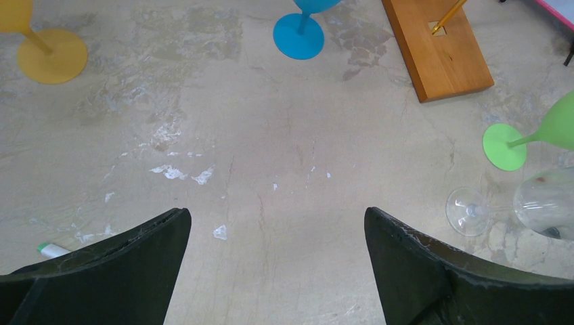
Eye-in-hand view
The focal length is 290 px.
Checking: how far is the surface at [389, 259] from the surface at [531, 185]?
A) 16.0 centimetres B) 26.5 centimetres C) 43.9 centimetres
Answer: B
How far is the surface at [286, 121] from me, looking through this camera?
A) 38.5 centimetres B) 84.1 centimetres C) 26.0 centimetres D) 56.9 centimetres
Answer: A
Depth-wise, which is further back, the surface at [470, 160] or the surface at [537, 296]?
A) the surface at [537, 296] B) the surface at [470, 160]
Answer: B
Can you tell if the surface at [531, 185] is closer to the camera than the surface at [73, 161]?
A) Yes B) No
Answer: A
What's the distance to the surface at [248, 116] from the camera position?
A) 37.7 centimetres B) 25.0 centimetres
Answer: A
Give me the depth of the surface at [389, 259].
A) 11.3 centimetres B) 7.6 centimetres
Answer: A
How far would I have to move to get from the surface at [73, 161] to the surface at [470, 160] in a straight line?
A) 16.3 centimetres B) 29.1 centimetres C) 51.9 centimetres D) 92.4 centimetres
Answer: C
